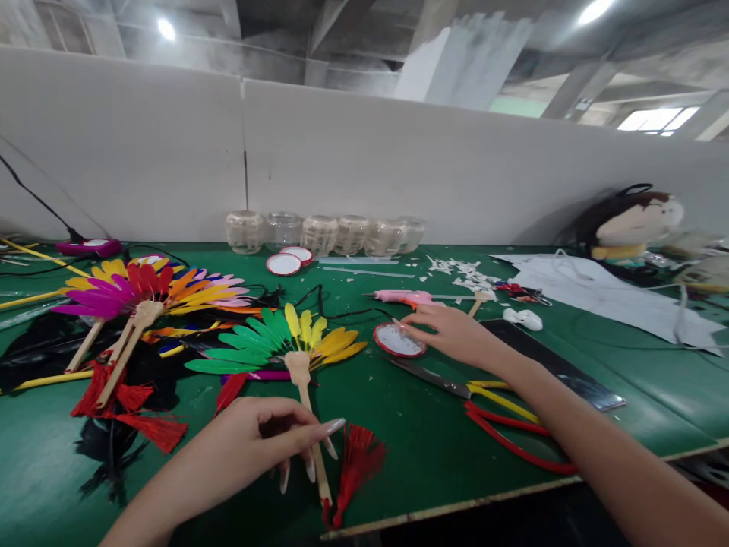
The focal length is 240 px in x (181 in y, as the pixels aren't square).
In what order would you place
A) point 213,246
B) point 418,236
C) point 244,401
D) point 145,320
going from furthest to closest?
point 418,236
point 213,246
point 145,320
point 244,401

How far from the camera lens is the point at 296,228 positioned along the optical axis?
0.535 metres

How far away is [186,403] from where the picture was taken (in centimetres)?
20.8

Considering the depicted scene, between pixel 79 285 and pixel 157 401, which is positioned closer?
pixel 157 401

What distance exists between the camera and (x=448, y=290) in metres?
0.562

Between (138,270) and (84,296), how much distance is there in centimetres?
8.1

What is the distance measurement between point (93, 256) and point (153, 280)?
24.5 cm

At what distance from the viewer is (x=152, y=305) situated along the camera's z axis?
26.1cm

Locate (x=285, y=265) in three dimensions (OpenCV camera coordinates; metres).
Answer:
(-0.163, -0.023, 0.473)

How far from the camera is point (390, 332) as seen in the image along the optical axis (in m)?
0.384

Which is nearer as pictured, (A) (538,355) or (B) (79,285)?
(B) (79,285)

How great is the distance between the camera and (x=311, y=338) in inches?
12.64

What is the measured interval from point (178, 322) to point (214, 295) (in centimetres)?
7.1

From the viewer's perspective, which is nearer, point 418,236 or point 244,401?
point 244,401

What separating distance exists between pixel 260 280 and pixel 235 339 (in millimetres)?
181

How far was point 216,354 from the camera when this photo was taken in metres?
0.256

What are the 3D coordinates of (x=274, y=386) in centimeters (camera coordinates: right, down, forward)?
(-10.2, 17.0, 25.6)

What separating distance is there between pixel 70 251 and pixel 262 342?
0.489 metres

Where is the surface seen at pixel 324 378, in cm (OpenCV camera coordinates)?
(-4.9, 16.5, 28.2)

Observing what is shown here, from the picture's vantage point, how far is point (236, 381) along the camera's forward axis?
237 mm

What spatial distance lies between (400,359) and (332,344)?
0.302 ft

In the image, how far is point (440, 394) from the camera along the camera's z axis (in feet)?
1.011

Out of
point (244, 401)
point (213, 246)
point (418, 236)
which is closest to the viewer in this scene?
point (244, 401)
